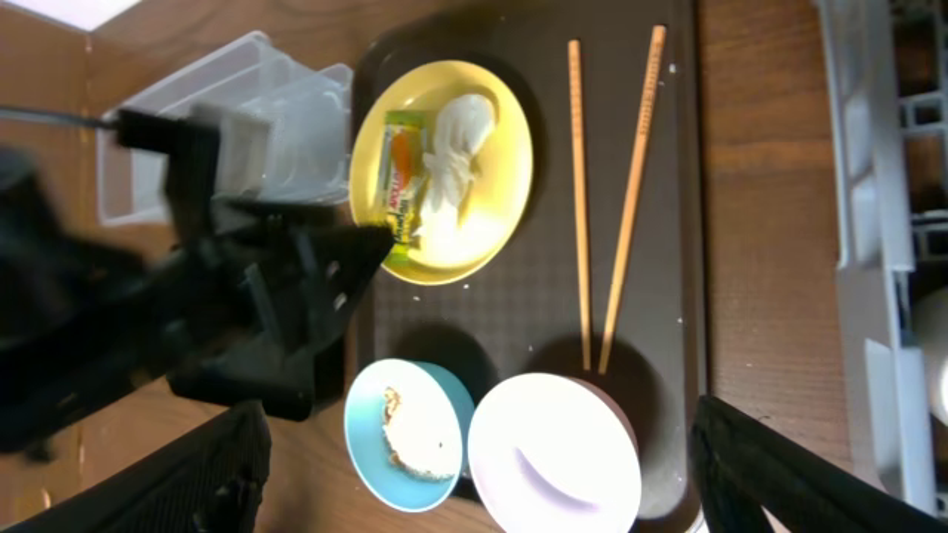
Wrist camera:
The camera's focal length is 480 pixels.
To place the light blue bowl at (412, 495) at the chopstick at (649, 86), the robot would have to move it horizontally to the right in the image.
In the frame, the dark brown tray at (489, 324) relative to the chopstick at (649, 86) is on the left.
For the dark brown tray at (489, 324) versus the chopstick at (649, 86) in the camera frame, the vertical direction is down.
Considering only the image's vertical axis, the way the light blue bowl at (412, 495) lies from the chopstick at (649, 86) is down.
